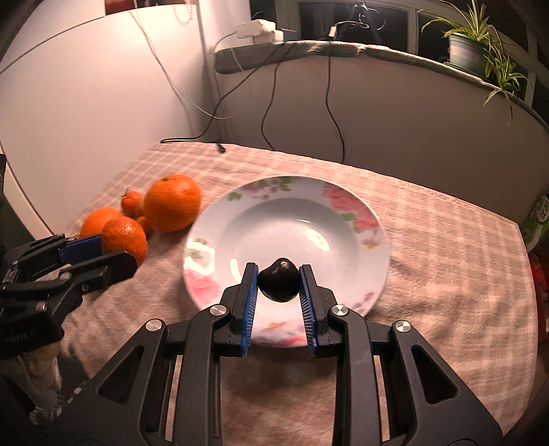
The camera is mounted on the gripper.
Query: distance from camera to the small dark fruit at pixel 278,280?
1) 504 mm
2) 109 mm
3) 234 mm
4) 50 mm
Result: 2
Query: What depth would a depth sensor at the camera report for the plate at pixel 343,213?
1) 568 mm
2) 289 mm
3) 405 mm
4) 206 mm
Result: 4
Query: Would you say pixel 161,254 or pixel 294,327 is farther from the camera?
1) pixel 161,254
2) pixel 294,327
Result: 1
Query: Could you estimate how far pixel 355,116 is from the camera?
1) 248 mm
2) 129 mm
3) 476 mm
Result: 3
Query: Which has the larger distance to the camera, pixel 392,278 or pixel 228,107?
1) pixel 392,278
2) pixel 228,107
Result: 2
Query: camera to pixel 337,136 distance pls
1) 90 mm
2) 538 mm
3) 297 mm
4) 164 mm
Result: 2
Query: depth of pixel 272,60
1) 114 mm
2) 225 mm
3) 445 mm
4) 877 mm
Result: 3
